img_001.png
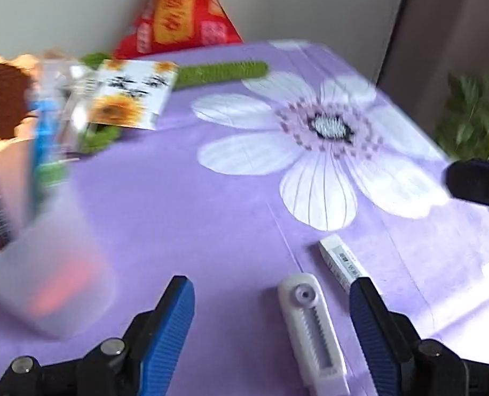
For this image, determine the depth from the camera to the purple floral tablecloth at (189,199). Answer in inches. 9.8 inches, roughly.
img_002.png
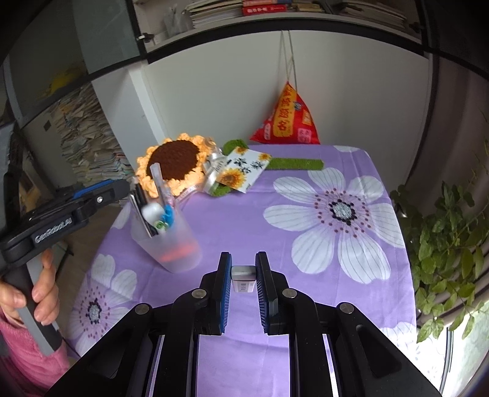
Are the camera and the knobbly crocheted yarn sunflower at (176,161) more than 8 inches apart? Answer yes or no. yes
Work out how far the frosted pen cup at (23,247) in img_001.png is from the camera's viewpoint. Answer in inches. That's 4.4 inches.
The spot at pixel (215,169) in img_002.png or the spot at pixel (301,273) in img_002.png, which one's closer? Looks like the spot at pixel (301,273) in img_002.png.
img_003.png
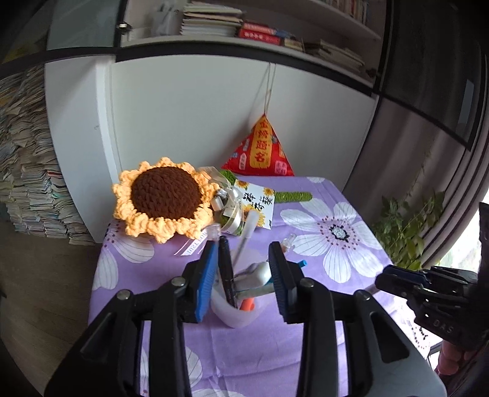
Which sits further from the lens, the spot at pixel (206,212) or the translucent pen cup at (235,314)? Looks like the spot at pixel (206,212).
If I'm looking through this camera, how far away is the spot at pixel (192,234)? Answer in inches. Estimated at 10.9 inches.
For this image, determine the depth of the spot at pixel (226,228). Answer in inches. About 12.3 inches from the camera.
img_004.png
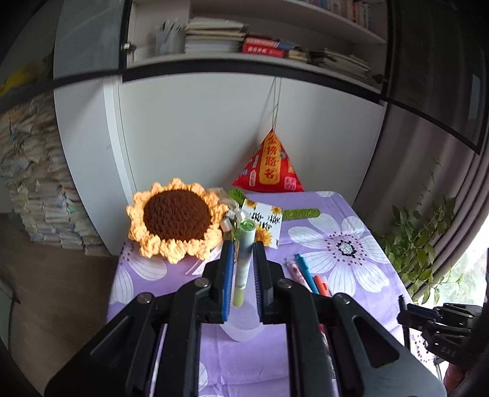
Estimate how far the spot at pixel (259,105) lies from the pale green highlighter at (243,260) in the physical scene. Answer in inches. They're about 21.8 inches apart.
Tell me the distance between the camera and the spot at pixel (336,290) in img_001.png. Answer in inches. Approximately 7.9 inches.
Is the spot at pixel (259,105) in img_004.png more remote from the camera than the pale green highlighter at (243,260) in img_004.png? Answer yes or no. yes
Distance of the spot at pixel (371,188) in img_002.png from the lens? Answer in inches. 12.0 inches.
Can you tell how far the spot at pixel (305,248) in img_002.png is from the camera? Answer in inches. The spot at pixel (305,248) in img_002.png sits about 10.2 inches away.
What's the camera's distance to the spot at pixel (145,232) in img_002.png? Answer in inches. About 9.1 inches.
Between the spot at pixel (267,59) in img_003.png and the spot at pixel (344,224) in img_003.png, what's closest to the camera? The spot at pixel (344,224) in img_003.png, I think.
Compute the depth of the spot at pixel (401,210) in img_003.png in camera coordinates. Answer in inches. 20.6 inches.
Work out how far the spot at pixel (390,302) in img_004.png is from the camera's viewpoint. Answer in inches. About 9.9 inches from the camera.
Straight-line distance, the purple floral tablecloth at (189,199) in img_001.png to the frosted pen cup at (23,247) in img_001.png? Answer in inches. Looks like 5.8 inches.
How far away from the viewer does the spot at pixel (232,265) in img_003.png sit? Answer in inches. The spot at pixel (232,265) in img_003.png sits about 7.6 inches away.
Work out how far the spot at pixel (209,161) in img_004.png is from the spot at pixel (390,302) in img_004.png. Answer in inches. Approximately 26.3 inches.
